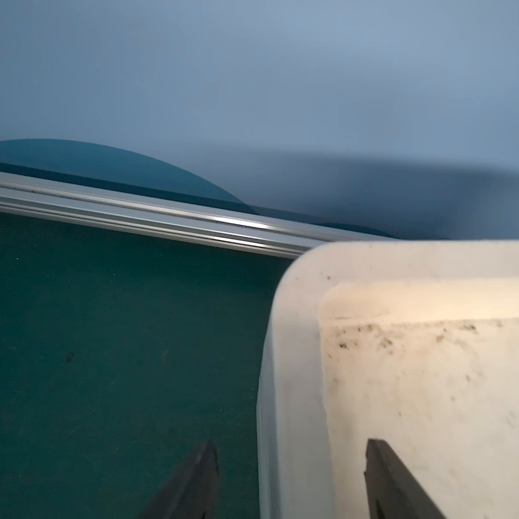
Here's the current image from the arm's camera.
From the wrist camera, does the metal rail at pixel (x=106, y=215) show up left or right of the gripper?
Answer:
Should be left.
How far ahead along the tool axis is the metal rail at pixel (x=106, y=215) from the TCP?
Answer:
0.250m in the pointing direction.
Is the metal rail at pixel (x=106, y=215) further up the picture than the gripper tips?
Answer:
Yes.
